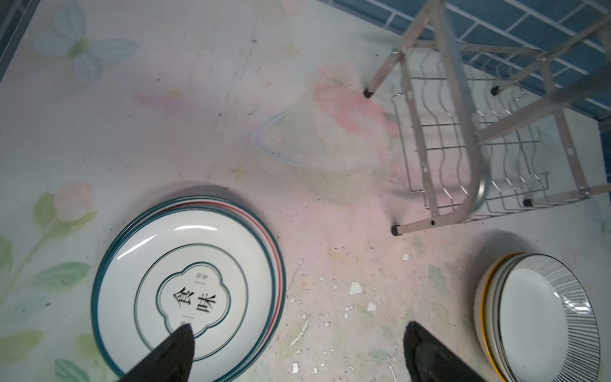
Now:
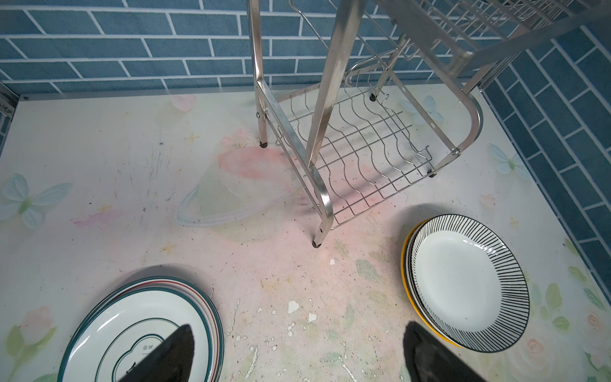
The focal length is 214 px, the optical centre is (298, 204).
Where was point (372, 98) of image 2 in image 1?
[494, 92]
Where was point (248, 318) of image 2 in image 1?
[307, 283]
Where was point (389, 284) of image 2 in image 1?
[454, 302]
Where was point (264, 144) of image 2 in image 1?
[369, 94]
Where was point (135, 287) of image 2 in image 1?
[199, 203]
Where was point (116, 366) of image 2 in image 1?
[163, 284]
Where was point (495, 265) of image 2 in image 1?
[571, 325]
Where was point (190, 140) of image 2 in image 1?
[288, 52]
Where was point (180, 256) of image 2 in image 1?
[250, 186]
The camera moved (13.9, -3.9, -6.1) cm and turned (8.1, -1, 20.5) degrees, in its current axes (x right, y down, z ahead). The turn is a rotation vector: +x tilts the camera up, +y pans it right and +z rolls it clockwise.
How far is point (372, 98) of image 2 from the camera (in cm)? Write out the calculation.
Match in image 1: (494, 92)
Lens distortion: small, but non-square pixels can throw off triangulation
Depth by eye ≈ 53.2 cm
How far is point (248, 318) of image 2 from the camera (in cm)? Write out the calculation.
Match in image 1: (307, 283)
Lens distortion: small, but non-square pixels can throw off triangulation
Depth by eye ≈ 33.8 cm
